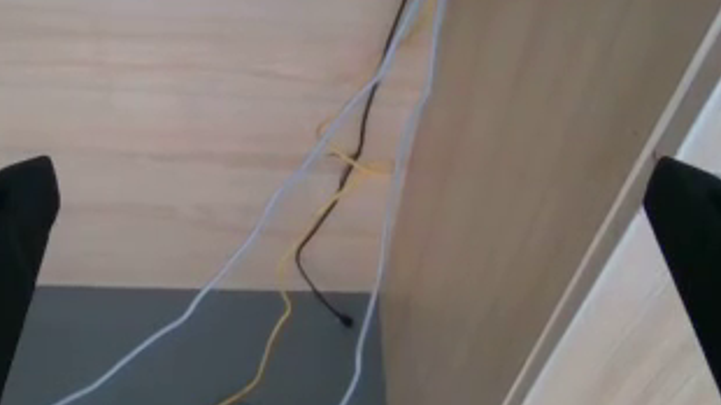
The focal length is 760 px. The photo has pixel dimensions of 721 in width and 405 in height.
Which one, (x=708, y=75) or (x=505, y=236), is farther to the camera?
(x=505, y=236)

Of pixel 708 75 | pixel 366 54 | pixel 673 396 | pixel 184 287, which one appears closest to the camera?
pixel 708 75

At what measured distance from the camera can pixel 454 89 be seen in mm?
854

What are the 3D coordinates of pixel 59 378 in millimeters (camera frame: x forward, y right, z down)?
(1171, -466, 273)

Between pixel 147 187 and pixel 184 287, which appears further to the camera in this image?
pixel 184 287

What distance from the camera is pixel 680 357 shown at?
564mm

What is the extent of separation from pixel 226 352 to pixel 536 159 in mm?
760

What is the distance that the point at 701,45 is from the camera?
38.6cm

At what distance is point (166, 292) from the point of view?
4.220 ft

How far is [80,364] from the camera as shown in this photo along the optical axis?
1.188m

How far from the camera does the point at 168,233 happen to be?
1.189 meters

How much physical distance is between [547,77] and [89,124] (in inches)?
26.11

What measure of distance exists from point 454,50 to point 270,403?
2.037ft

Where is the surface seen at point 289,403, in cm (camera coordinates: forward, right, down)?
(118.3, -10.9, 30.8)

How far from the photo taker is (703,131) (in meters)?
0.398

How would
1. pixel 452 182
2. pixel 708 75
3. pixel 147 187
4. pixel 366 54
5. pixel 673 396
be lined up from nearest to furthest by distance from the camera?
pixel 708 75 → pixel 673 396 → pixel 452 182 → pixel 366 54 → pixel 147 187

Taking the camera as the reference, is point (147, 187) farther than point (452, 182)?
Yes

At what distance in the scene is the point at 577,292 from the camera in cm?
52.0

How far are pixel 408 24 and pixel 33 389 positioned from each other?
78.2 cm

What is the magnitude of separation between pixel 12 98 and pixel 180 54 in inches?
9.40

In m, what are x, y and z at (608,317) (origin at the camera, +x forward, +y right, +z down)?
(0.523, 0.162, 0.076)

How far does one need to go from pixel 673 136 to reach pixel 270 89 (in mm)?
656

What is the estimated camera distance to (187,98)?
1002 millimetres
